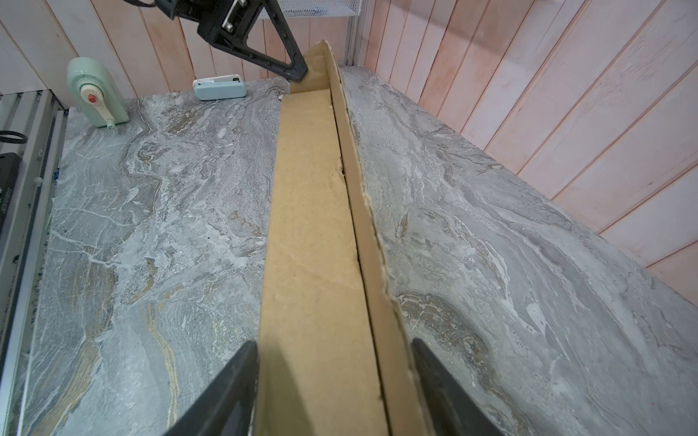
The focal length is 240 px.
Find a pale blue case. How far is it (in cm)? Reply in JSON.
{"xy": [224, 87], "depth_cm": 52.7}
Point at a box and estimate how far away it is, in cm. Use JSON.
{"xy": [338, 373], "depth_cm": 9.4}
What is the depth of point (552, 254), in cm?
35.6
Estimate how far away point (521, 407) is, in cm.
23.7
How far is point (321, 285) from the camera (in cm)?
11.7
